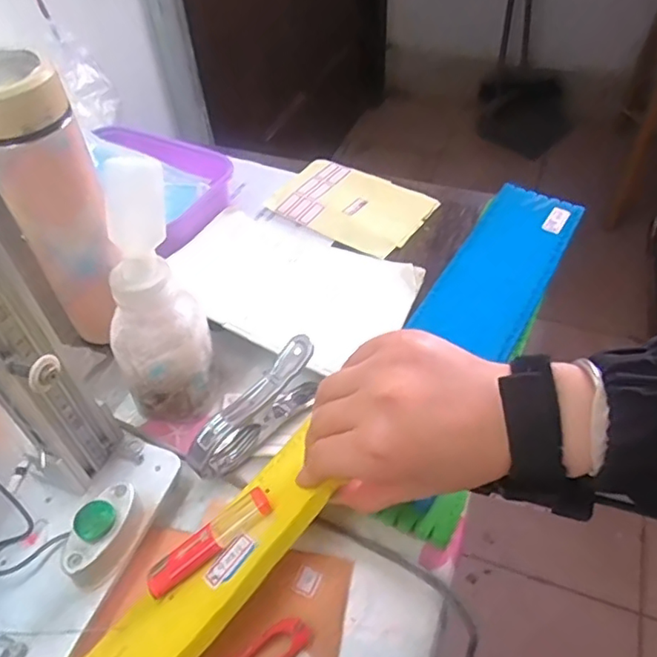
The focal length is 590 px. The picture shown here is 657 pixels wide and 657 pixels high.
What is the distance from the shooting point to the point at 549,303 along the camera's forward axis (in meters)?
1.444

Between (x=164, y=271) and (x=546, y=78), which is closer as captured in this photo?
(x=164, y=271)

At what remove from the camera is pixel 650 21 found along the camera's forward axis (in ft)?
4.945

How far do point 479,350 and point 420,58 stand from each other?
1577 mm

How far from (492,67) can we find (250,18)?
2.656 ft

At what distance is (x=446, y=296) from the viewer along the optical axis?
487mm

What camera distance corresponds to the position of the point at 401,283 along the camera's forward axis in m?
0.529

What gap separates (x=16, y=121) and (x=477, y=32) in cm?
164.3

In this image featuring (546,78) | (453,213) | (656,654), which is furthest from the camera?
(546,78)

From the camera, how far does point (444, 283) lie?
49.7cm

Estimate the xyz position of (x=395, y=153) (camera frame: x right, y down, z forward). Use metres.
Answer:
(0.229, -0.595, 2.005)

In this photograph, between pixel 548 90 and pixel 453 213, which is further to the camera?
pixel 548 90

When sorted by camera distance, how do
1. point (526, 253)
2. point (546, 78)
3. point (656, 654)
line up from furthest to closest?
point (546, 78) > point (656, 654) > point (526, 253)

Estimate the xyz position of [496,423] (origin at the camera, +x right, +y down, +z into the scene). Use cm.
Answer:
(8.6, 4.9, 30.1)

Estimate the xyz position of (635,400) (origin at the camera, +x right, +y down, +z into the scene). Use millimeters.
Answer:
(148, 35, 283)

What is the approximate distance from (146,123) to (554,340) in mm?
1059

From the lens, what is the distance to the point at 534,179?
73.59 inches

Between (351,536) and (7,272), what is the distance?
0.256 m

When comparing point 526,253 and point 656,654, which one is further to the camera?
point 656,654

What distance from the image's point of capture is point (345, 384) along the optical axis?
326 mm

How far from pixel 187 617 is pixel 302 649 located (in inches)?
2.73

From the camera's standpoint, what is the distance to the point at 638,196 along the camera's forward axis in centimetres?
146.1

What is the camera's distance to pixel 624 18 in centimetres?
156.5
